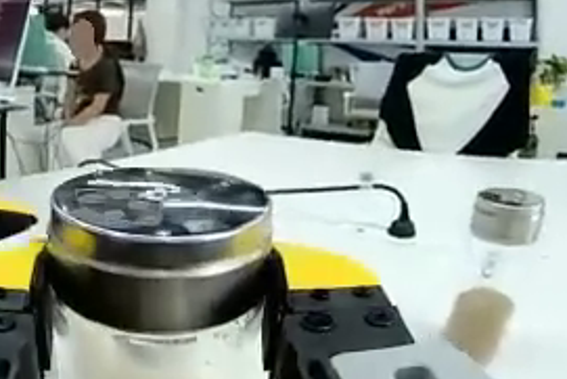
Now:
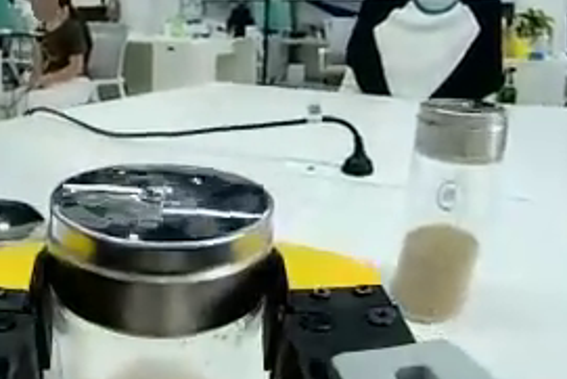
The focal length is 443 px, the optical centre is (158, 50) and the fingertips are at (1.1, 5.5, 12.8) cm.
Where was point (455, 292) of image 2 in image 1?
[488, 346]
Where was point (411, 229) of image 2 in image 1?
[460, 294]
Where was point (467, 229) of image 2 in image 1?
[504, 292]
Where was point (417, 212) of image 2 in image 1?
[458, 276]
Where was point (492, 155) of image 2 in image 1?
[531, 233]
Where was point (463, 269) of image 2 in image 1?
[498, 326]
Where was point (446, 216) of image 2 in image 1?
[486, 282]
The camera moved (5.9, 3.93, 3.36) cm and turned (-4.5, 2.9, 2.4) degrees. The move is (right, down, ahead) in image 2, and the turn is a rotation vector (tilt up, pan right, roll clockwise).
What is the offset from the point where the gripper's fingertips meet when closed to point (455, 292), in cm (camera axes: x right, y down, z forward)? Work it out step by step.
Match in image 1: (488, 346)
Lens distortion: too large to triangulate
Depth by eye ≈ 17.8 cm
Right of the camera ≈ 16.5 cm
Down from the camera ≈ 13.5 cm
From the fingertips = (right, down, depth) - fingertips = (16.5, 13.5, 17.8) - (1.1, 5.5, 12.8) = (15.4, 8.0, 5.0) cm
Is that point where the fingertips would close? no
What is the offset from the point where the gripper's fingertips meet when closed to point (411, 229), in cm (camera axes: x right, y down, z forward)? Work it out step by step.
Match in image 1: (460, 294)
Lens distortion: too large to triangulate
Depth by eye ≈ 20.6 cm
Right of the camera ≈ 14.3 cm
Down from the camera ≈ 10.1 cm
From the fingertips = (right, down, depth) - fingertips = (14.3, 10.1, 20.6) - (1.1, 5.5, 12.8) = (13.2, 4.6, 7.8) cm
Is that point where the fingertips would close? no
